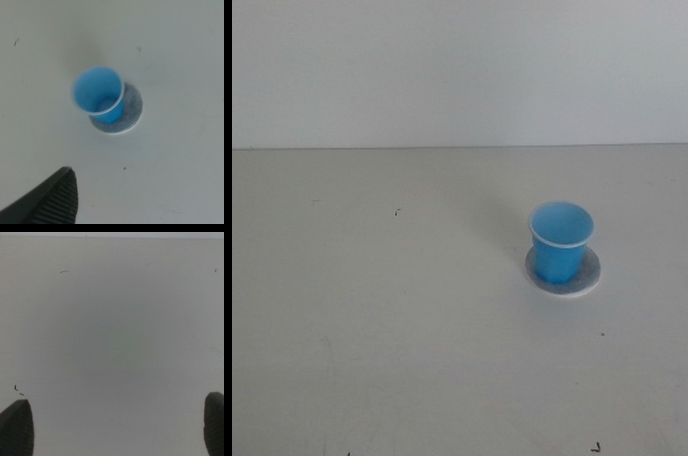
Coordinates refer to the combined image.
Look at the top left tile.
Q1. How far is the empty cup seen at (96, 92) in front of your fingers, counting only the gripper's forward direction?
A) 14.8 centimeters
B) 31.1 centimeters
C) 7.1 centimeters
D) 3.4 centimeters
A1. B

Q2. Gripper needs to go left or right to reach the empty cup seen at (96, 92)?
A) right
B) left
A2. B

